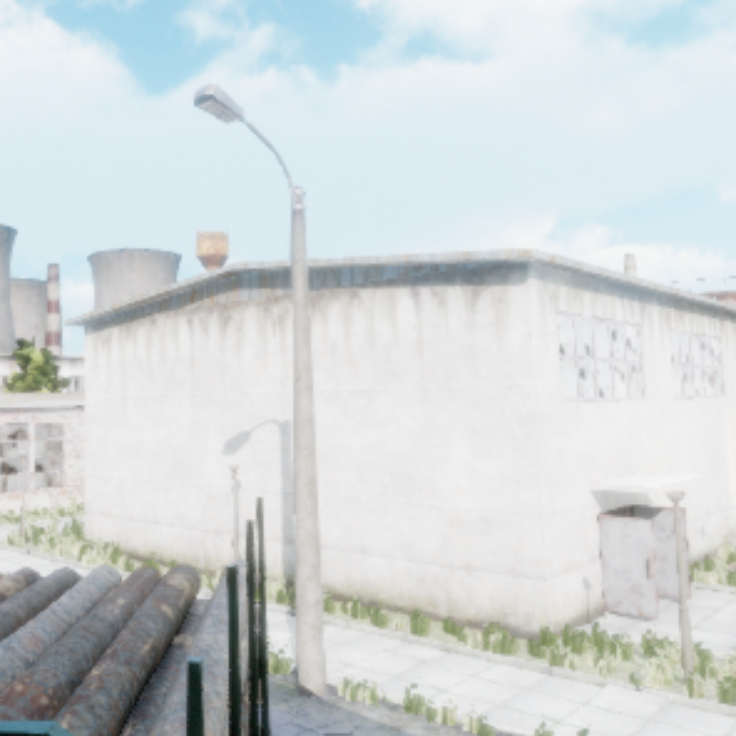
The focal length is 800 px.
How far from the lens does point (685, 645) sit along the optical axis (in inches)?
606

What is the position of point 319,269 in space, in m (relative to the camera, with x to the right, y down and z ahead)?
(-1.41, -2.66, 21.20)

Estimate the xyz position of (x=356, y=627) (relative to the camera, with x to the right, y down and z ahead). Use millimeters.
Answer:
(-401, 5686, 18168)

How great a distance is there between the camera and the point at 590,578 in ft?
64.5

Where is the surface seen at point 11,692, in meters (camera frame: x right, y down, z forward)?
(-1.74, 1.58, 3.71)

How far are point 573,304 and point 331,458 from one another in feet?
22.8

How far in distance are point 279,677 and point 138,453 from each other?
12345mm

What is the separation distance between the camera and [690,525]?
25.9 meters

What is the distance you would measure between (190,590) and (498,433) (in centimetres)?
1243

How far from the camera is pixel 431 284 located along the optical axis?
19295 mm

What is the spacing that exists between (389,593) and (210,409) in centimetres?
756

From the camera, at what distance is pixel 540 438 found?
17994 mm

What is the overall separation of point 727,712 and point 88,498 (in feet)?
65.6

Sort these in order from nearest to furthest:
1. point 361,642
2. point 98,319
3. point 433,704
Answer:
point 433,704, point 361,642, point 98,319

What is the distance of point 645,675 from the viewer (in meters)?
15.4

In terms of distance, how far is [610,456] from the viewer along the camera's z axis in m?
21.2

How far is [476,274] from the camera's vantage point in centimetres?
1865

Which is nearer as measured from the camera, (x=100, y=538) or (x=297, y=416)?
(x=297, y=416)

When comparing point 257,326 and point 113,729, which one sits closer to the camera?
point 113,729

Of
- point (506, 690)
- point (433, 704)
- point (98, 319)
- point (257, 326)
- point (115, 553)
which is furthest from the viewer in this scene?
point (98, 319)

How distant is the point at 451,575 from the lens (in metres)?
19.0

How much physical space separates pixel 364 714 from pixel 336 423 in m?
8.54

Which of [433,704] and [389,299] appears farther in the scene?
[389,299]
